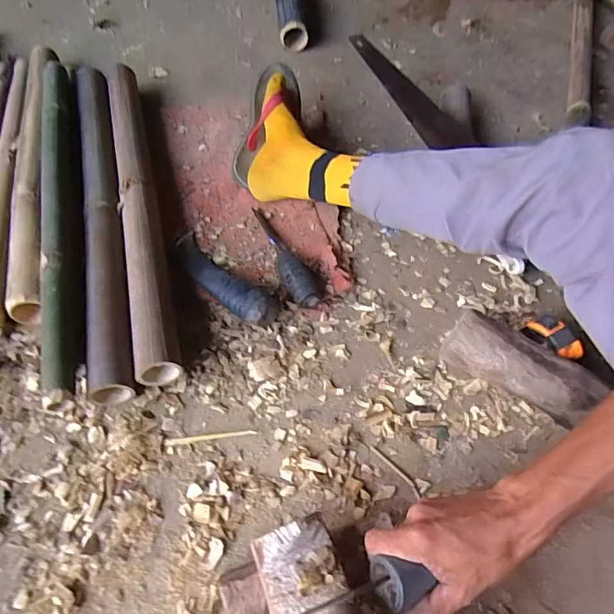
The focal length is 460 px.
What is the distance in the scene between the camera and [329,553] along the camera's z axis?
383 millimetres

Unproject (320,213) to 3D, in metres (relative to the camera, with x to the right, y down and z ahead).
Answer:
(0.021, -0.139, 0.685)

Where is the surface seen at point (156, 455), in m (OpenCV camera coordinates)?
(-0.161, 0.158, 0.493)

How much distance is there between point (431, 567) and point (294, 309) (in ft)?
1.107

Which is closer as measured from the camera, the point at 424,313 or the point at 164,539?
the point at 164,539

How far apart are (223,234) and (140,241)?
124mm

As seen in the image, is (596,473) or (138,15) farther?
(138,15)

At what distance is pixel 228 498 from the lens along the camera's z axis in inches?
18.48

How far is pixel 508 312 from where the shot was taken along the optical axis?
1.971 ft

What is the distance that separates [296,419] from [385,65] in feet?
1.926

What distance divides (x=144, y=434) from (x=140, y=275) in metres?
0.186

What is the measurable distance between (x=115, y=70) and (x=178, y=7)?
0.416 meters

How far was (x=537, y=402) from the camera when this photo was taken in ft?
1.620

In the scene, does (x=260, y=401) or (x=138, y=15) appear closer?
(x=260, y=401)

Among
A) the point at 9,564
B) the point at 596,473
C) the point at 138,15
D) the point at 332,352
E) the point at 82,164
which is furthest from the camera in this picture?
the point at 138,15

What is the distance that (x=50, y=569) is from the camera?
1.413 feet

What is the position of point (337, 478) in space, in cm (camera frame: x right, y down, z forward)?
(3.2, 18.0, 48.3)

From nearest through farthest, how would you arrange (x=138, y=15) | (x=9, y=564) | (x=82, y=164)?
1. (x=9, y=564)
2. (x=82, y=164)
3. (x=138, y=15)

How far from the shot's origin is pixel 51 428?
507 millimetres

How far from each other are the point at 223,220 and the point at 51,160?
9.82 inches

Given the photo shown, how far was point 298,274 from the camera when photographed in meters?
0.588

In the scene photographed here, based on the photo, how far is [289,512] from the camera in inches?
18.46

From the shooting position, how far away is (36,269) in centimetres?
54.6
